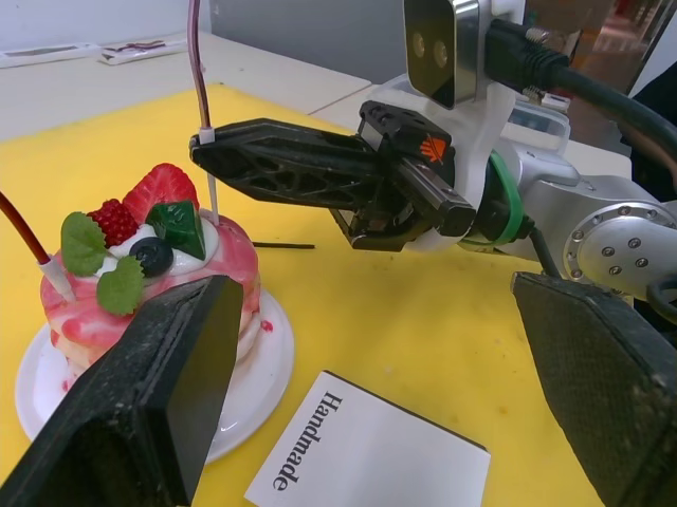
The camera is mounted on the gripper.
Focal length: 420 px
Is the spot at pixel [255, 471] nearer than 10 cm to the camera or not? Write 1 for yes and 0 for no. 0
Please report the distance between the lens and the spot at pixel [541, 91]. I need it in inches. Depth: 5 in.
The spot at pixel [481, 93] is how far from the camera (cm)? 16 cm from the camera.
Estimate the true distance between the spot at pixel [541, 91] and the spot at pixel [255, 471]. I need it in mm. About 180 mm.
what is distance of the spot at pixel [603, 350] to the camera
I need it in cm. Estimated at 7 cm.
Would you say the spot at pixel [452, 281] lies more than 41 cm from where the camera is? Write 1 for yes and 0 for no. 0
